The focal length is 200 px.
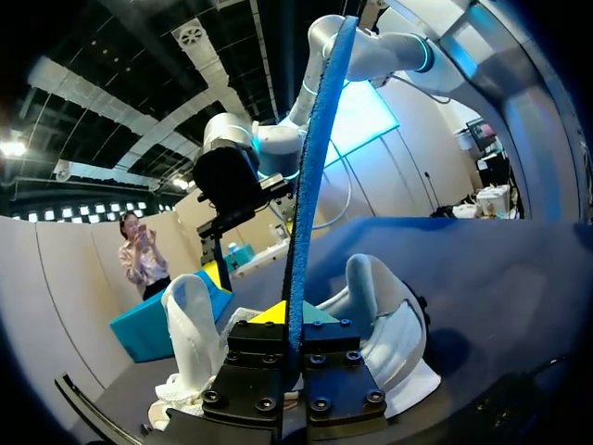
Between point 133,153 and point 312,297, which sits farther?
point 133,153

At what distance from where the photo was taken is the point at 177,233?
248.8 centimetres

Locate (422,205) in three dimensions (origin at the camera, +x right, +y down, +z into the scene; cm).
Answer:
(158.2, -27.0, 205.9)

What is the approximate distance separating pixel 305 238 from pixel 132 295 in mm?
2184

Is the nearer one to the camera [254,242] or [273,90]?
[254,242]

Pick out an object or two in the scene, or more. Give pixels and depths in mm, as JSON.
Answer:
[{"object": "shoe", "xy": [380, 307], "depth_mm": 94}, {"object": "insole", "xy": [310, 184], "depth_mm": 71}]

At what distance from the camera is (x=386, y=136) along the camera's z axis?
201.0 centimetres

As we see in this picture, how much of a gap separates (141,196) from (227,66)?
503.8 centimetres

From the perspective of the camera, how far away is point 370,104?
1.317 meters

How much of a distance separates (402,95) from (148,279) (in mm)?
3366

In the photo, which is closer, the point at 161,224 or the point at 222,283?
the point at 222,283

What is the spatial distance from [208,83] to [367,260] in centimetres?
498.4

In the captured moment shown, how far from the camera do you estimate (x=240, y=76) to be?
3.578m

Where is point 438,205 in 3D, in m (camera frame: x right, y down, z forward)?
(1.852, -0.280, 2.017)

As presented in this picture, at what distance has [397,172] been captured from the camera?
2018mm

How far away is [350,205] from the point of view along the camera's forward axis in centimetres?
213.2

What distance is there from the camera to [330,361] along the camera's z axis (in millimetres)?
65

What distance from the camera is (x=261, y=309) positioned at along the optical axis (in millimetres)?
436
